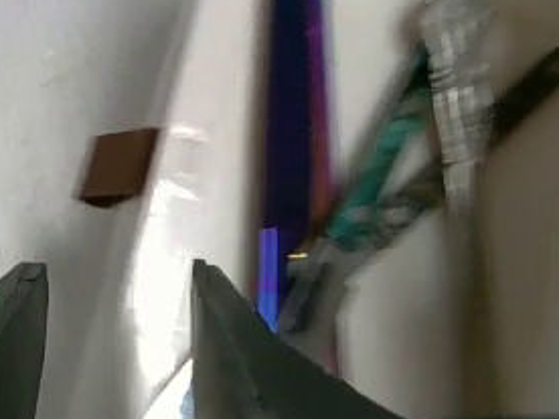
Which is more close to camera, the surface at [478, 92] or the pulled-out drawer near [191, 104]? The pulled-out drawer near [191, 104].
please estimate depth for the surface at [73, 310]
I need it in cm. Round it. 32 cm.
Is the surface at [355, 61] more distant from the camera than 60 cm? Nope.
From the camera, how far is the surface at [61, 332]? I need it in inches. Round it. 13 in.
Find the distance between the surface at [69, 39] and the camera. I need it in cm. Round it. 34 cm.
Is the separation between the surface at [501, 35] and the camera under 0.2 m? Nope.
